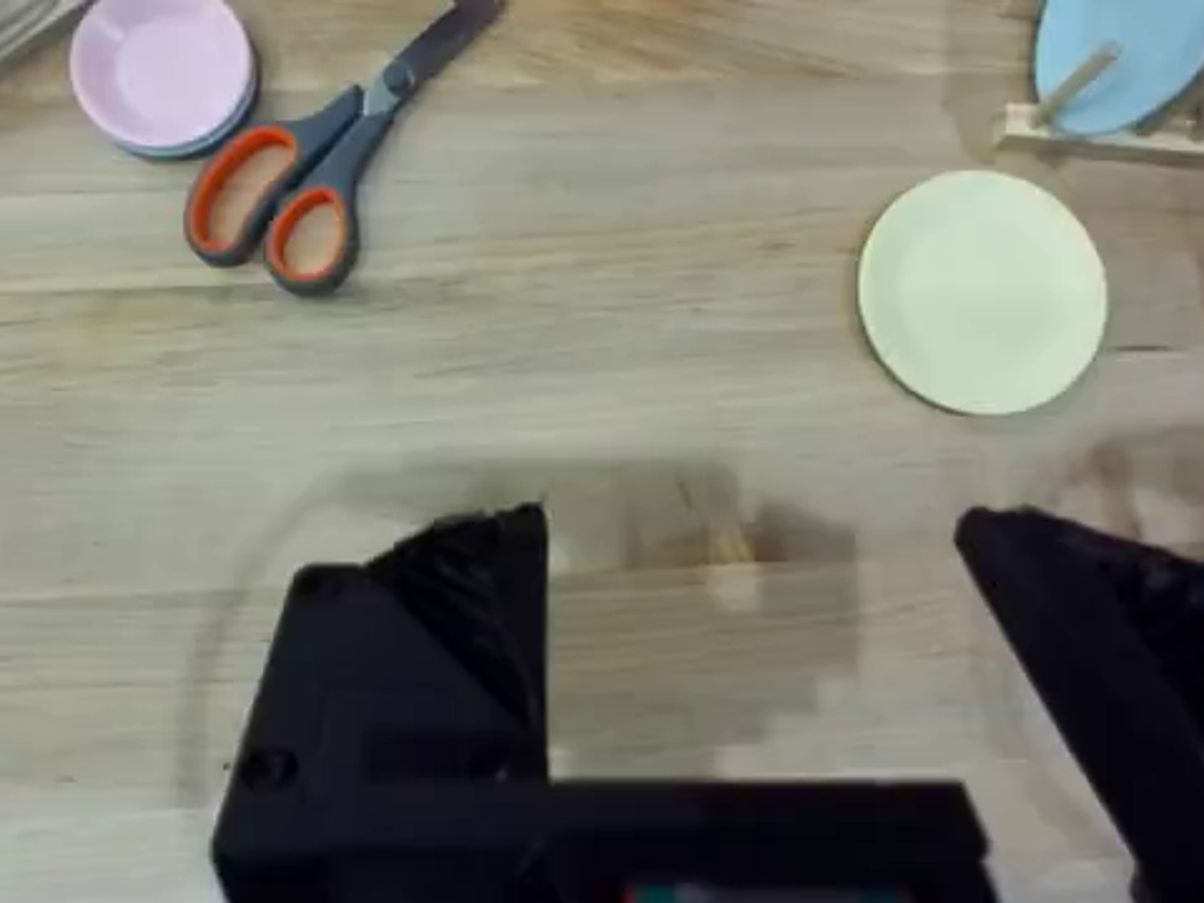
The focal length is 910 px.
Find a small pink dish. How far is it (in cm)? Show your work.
Position in the image: (161, 51)
Endpoints: (71, 75), (252, 75)
Apparent size = 252 − 71 = 181 px
True size ≈ 8.0 cm
Distance = focal length × true size ÷ apparent size = 910 × 8.0 ÷ 181 = 40.2 cm
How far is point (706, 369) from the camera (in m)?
0.419
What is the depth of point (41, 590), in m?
0.399
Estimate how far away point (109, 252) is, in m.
0.417
